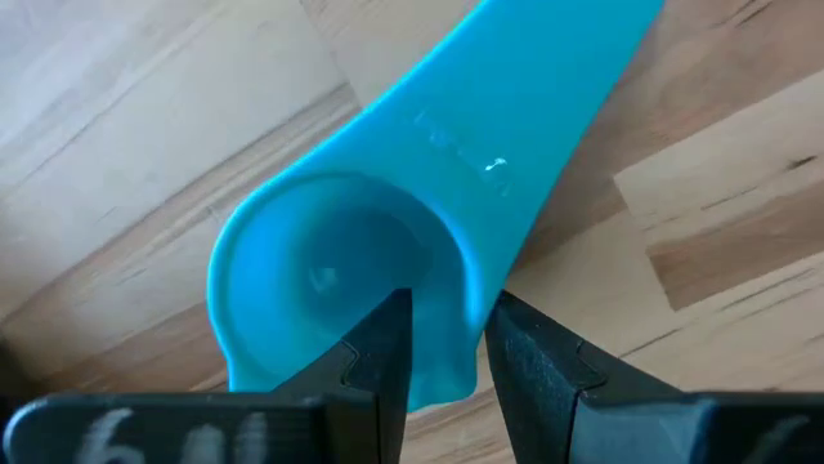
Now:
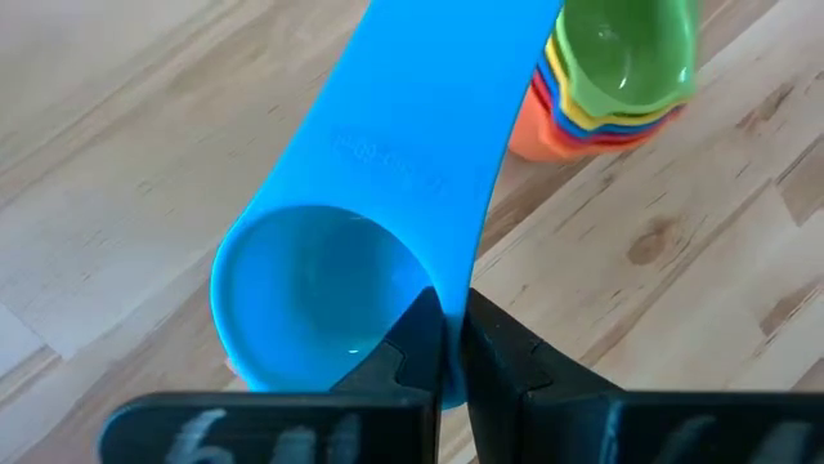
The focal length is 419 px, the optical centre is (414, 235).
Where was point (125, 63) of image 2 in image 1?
out of view
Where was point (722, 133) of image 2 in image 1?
out of view
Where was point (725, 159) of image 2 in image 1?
out of view
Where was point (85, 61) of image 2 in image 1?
out of view
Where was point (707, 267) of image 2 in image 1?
out of view
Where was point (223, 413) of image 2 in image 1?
on the gripper
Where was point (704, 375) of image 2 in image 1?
out of view
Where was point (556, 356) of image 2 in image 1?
on the gripper
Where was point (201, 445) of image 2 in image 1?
on the gripper
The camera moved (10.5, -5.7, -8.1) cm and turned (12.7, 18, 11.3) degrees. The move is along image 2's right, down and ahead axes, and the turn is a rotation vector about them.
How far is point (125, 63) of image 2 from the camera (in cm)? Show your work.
Same point in image 1: out of view, so can't triangulate
Depth ≈ 18.2 cm
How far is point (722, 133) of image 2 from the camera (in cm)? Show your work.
Same point in image 1: out of view, so can't triangulate
Depth ≈ 26.0 cm
